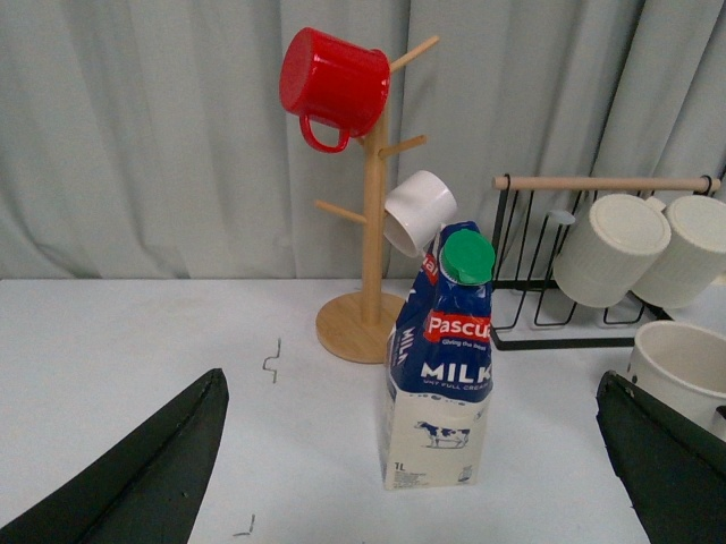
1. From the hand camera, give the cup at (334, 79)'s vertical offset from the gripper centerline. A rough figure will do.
Up by 3 cm
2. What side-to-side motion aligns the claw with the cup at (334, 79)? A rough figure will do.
Left by 3 cm
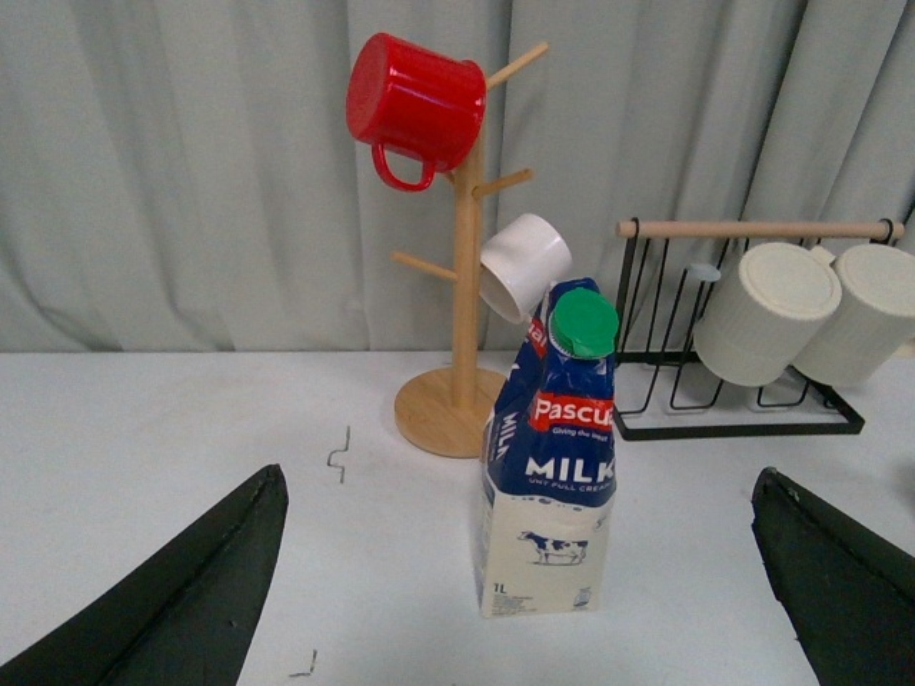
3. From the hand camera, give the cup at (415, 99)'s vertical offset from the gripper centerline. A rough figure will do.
Up by 3 cm
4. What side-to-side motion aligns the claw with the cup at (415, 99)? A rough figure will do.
Left by 3 cm
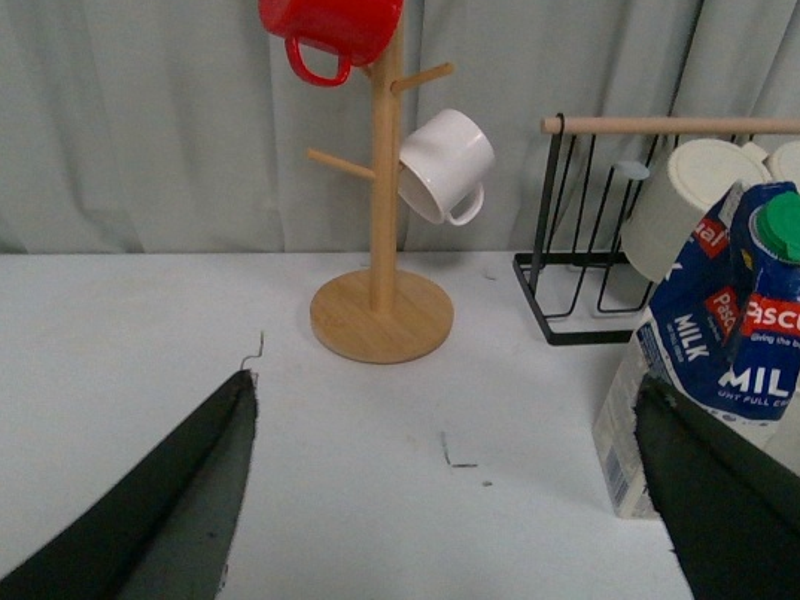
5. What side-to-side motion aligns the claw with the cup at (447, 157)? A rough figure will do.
Right by 4 cm
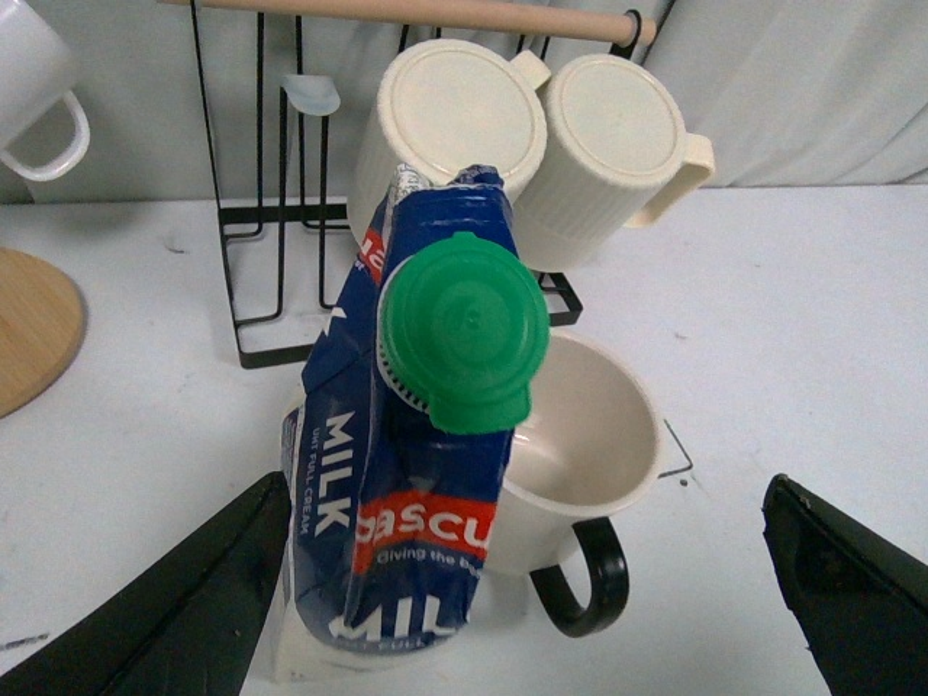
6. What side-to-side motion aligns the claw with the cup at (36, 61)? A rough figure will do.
Left by 18 cm
